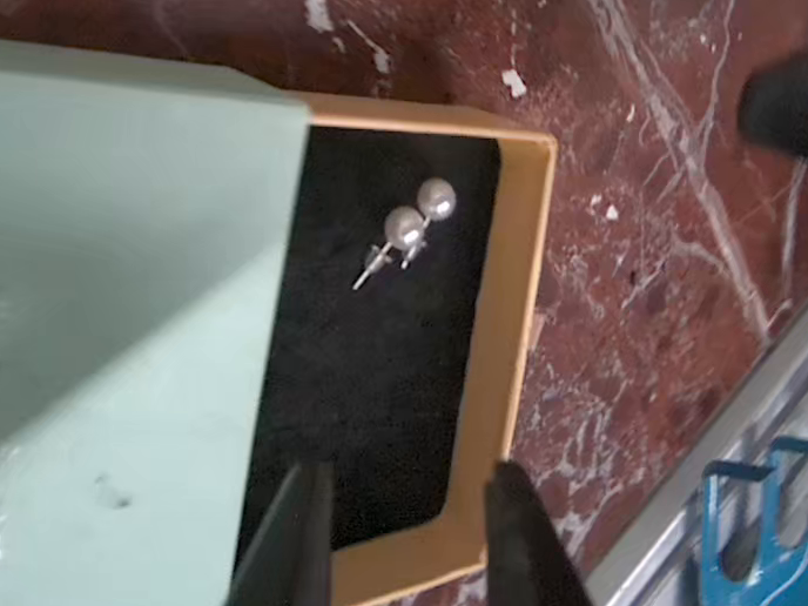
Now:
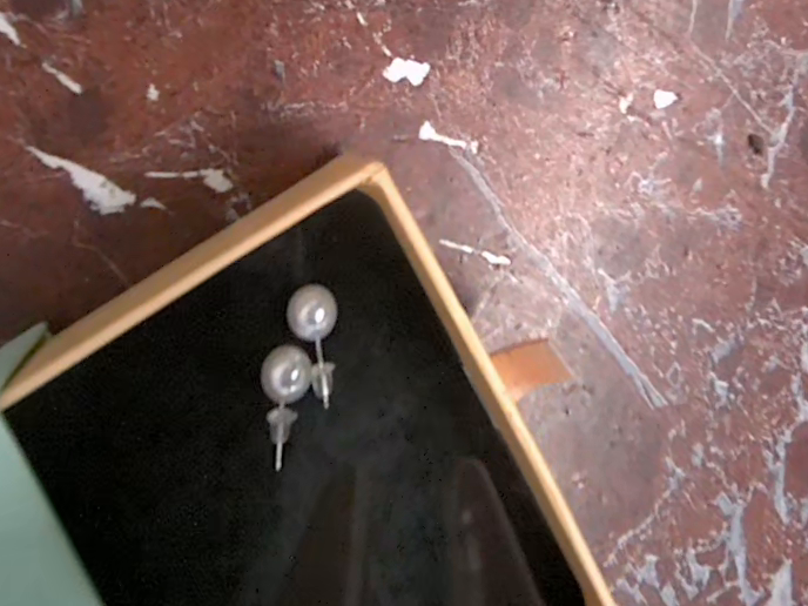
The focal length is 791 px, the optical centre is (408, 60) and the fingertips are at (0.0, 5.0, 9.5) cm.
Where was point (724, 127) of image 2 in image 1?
[626, 255]
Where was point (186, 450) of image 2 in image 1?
[316, 233]
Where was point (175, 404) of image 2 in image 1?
[333, 197]
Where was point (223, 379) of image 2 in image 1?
[359, 200]
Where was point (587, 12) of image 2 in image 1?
[610, 128]
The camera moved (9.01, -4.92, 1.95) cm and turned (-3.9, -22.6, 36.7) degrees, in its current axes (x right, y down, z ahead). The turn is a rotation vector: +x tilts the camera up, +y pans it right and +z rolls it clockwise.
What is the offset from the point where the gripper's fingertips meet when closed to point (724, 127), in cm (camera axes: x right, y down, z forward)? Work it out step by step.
In image 1: (626, 255)
Lens distortion: small
Corrected for the turn = (626, 255) rotated by (3.9, 22.6, -36.7) degrees = (1081, -79)
Disparity in x = 1081 - 724 = 357 px
Pixels from centre = 1081 - 408 = 673 px
Depth = (focal length · move right - pixels from centre · move ahead) / disparity = (791 · 9.01 - 673 · 1.95) / 357 = (7126.91 - 1312.35) / 357 = 5814.56 / 357 = 16.3 cm
Right of the camera = (x - centre x) · depth / focal length = (724 - 408) · 16.3 / 791 = 6.5 cm
Down from the camera = (y - centre y) · depth / focal length = (127 - 60) · 16.3 / 791 = 1.4 cm
From the fingertips = (right, down, depth) - fingertips = (6.5, 1.4, 16.3) - (0.0, 5.0, 9.5) = (6.5, -3.6, 6.8) cm
Is that point where the fingertips would close? no
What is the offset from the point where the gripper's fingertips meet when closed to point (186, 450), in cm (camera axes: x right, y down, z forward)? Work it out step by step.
In image 1: (316, 233)
Lens distortion: small
Corrected for the turn = (316, 233) rotated by (3.9, 22.6, -36.7) degrees = (725, 109)
Disparity in x = 725 - 186 = 539 px
Pixels from centre = 725 - 408 = 317 px
Depth = (focal length · move right - pixels from centre · move ahead) / disparity = (791 · 9.01 - 317 · 1.95) / 539 = (7126.91 - 618.15) / 539 = 6508.76 / 539 = 12.1 cm
Right of the camera ≈ -3.4 cm
Down from the camera ≈ 5.6 cm
From the fingertips = (right, down, depth) - fingertips = (-3.4, 5.6, 12.1) - (0.0, 5.0, 9.5) = (-3.4, 0.6, 2.6) cm
Is that point where the fingertips would close? no
